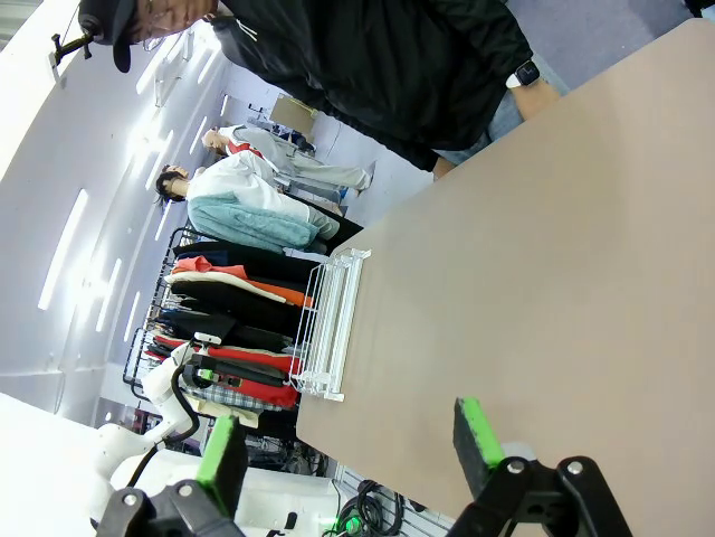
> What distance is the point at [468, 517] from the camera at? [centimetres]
About 8.2 cm
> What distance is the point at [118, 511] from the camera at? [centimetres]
About 8.1 cm
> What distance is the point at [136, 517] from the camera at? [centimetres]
About 8.2 cm
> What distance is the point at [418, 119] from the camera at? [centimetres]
About 61.5 cm
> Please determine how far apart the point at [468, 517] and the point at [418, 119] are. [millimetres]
About 624 mm
